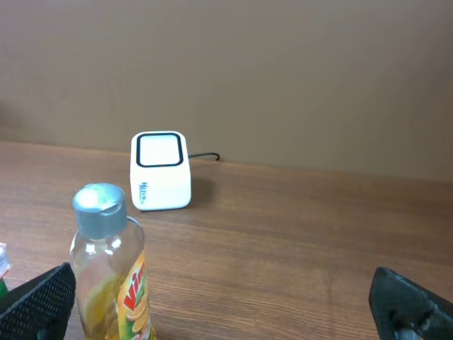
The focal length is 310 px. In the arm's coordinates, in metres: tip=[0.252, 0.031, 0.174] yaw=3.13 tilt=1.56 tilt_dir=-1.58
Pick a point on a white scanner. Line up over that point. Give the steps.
White scanner: pixel (161, 184)
Spot straight below the gripper: below the picture
Error right in the picture ≈ -0.086 m
Error up in the picture ≈ 0.330 m
Picture right, in the arm's axes = (cos(yaw), sin(yaw)) = (cos(3.13), sin(3.13)) = (-1.000, 0.012)
Picture up, in the arm's axes = (-sin(yaw), cos(yaw)) = (-0.012, -1.000)
Move = error right × picture right + error up × picture up = -0.086 × (-1.000, 0.012) + 0.330 × (-0.012, -1.000) = (0.082, -0.331) m
New position = tip + move = (0.252, 0.031) + (0.082, -0.331) = (0.334, -0.300) m
Distance to move = √(0.082² + (-0.331)²) = 0.341 m
Lined up already (within 0.02 m)? 0.341 ≥ 0.02, so no
